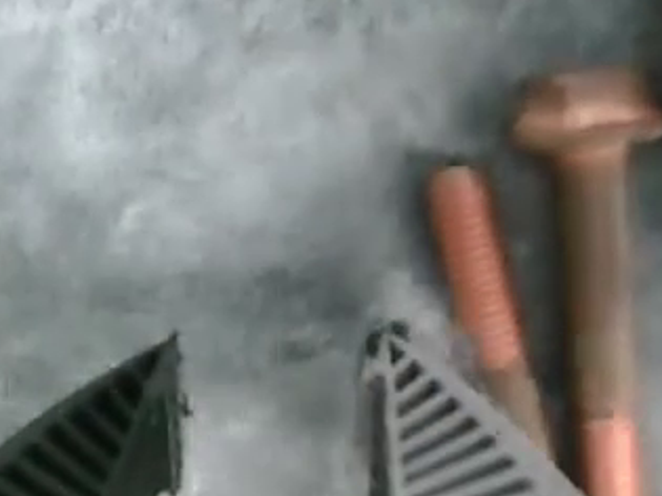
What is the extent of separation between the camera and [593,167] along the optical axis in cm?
12.9

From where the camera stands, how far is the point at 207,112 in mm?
127

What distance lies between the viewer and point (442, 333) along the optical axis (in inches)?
5.39

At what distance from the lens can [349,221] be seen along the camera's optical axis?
13.3cm

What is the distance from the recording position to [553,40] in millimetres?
135

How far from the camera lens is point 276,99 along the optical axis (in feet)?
0.423

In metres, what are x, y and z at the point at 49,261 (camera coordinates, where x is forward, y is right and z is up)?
(0.125, -0.038, -0.002)

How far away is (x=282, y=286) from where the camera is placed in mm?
131

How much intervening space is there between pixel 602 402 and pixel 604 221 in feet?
0.082

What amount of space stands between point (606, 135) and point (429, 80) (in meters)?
0.024

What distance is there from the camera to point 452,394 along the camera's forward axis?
11.3 centimetres

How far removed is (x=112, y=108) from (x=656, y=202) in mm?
77

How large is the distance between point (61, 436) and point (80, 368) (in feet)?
0.067

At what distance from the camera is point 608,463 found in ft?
0.452

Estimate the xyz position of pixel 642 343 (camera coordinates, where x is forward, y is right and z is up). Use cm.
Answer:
(14.2, 4.4, -1.4)

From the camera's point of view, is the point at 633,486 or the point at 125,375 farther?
the point at 633,486

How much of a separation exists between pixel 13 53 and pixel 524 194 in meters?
0.073

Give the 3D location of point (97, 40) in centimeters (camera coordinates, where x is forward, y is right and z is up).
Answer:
(12.4, -3.1, 2.8)

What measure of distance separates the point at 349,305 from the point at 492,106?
0.034 meters
